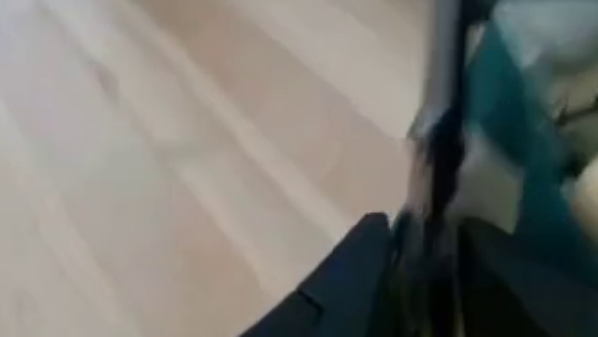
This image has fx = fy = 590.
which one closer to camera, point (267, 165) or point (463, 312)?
point (463, 312)
